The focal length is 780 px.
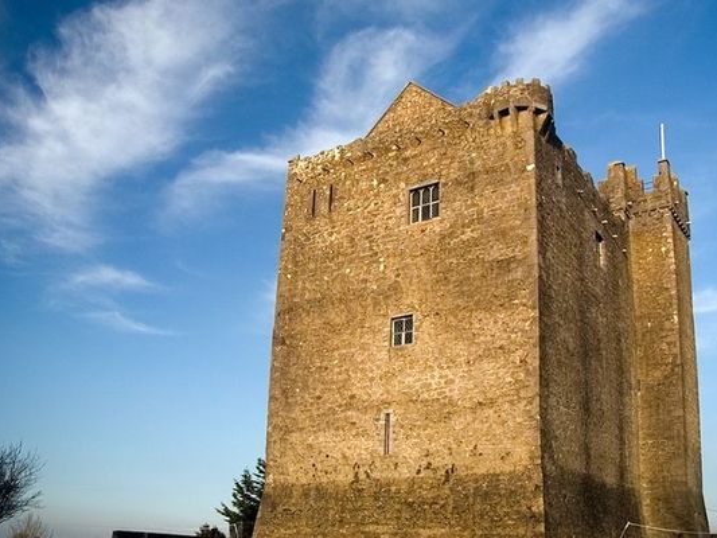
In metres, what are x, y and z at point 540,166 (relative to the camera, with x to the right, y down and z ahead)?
(4.63, -2.62, 19.97)

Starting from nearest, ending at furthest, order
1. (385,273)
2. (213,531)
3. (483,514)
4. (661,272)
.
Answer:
(483,514), (385,273), (661,272), (213,531)

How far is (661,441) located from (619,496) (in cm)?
311

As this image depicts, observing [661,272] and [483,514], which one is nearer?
[483,514]

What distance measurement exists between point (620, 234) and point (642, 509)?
28.2 feet

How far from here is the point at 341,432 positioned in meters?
20.7

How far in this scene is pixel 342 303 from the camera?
22.0 metres

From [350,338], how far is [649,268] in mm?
10824

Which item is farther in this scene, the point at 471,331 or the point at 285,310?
the point at 285,310

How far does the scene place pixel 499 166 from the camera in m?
20.2

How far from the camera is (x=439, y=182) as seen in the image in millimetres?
21244

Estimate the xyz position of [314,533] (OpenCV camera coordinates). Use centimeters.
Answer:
(-114, 678, 2011)

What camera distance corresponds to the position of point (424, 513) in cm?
1837

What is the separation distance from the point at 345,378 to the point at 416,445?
2.95m

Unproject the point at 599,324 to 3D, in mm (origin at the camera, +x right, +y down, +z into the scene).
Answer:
(6824, 1582, 22217)

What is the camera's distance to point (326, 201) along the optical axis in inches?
931

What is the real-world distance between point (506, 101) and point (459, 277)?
4836mm

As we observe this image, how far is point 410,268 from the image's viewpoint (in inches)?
822

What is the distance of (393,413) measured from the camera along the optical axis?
65.0 feet

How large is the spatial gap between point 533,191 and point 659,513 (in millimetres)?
10487

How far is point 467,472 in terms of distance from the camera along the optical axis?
18.1 m

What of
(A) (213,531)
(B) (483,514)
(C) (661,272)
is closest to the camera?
(B) (483,514)
